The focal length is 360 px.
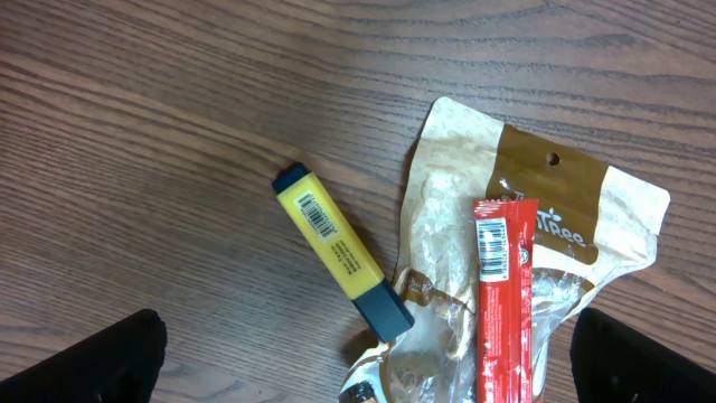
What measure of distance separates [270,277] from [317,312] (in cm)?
3.8

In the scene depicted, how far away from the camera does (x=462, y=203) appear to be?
199mm

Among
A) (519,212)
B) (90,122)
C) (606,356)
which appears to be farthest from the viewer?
(90,122)

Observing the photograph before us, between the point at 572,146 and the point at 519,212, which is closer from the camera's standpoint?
the point at 519,212

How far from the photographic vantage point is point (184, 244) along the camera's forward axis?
226 mm

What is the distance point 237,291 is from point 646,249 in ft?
0.818

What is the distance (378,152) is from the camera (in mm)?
217

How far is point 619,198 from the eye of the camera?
0.217 meters

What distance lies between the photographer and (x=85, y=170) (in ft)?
0.707

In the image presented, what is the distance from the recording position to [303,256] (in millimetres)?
229

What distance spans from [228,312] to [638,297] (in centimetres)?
27.0

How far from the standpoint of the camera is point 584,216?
20.7 centimetres

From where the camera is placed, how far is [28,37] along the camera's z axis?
200mm

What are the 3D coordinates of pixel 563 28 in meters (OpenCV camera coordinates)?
(0.117, -0.099, 0.206)

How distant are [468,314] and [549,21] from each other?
171 mm

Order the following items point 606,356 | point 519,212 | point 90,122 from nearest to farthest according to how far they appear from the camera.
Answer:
point 606,356, point 519,212, point 90,122

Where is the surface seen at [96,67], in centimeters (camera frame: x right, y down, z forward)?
(-14.9, -7.7, 20.4)

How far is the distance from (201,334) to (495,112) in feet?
0.762

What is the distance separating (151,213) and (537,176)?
0.232 m

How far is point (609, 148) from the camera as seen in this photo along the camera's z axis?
21.9 cm

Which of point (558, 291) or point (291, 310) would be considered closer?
point (558, 291)

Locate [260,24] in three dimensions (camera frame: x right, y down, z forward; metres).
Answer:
(-0.055, -0.100, 0.202)

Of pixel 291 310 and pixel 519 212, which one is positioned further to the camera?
pixel 291 310
